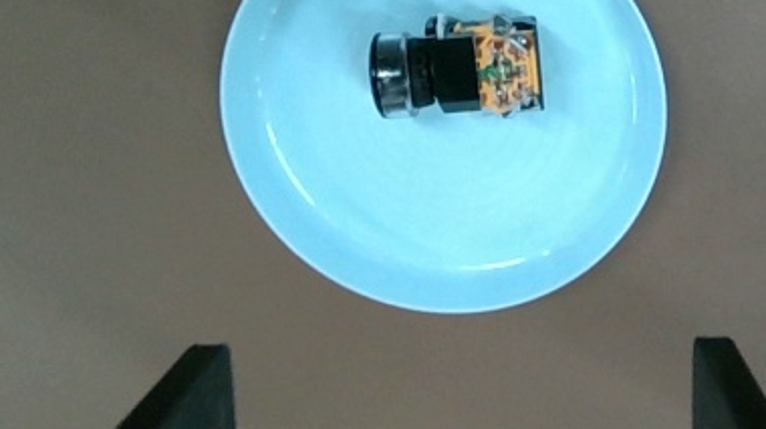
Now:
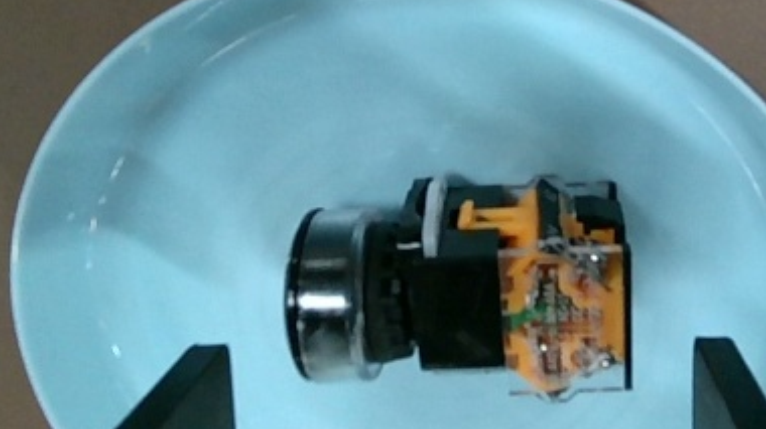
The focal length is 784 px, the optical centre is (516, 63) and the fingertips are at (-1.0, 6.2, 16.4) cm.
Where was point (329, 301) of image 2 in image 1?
[393, 73]
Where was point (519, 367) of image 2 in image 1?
[487, 100]
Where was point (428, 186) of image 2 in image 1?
[436, 20]
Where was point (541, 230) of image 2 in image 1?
[495, 30]
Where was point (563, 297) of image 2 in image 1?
[506, 59]
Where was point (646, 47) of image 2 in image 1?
out of view
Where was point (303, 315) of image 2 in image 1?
[380, 80]
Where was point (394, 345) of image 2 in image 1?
[425, 98]
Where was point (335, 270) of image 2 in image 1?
[394, 60]
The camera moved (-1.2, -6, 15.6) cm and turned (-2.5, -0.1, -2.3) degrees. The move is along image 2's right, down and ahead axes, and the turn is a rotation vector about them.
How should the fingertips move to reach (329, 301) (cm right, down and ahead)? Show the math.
Match in image 1: (393, 73)
Lens distortion: small
Without the rotation = (393, 73) rotated by (2.5, 0.1, 2.3) degrees = (395, 34)
Disparity in y = 34 - 301 = -267 px
Pixels from centre = 34 - 63 = -29 px
Depth = (focal length * move down - pixels from centre * move ahead) / disparity = (784 * (-6) - (-29) * 15.6) / (-267) = (-4704 - (-452.4)) / (-267) = -4251.6 / (-267) = 15.9 cm
Right of the camera = (x - centre x) * depth / focal length = (329 - 516) * 15.9 / 784 = -3.8 cm
Down from the camera = (y - centre y) * depth / focal length = (301 - 63) * 15.9 / 784 = 4.8 cm
From the fingertips = (right, down, depth) - fingertips = (-3.8, 4.8, 15.9) - (-1.0, 6.2, 16.4) = (-2.8, -1.4, -0.5) cm
Between the fingers? maybe
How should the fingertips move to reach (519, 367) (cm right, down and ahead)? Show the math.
Match in image 1: (487, 100)
Lens distortion: small
Without the rotation = (487, 100) rotated by (2.5, 0.1, 2.3) degrees = (488, 65)
Disparity in y = 65 - 367 = -302 px
Pixels from centre = 65 - 63 = 2 px
Depth = (focal length * move down - pixels from centre * move ahead) / disparity = (784 * (-6) - 2 * 15.6) / (-302) = (-4704 - 31.2) / (-302) = -4735.2 / (-302) = 15.7 cm
Right of the camera = (x - centre x) * depth / focal length = (519 - 516) * 15.7 / 784 = 0.1 cm
Down from the camera = (y - centre y) * depth / focal length = (367 - 63) * 15.7 / 784 = 6.1 cm
From the fingertips = (right, down, depth) - fingertips = (0.1, 6.1, 15.7) - (-1.0, 6.2, 16.4) = (1.1, -0.1, -0.7) cm
Between the fingers? yes
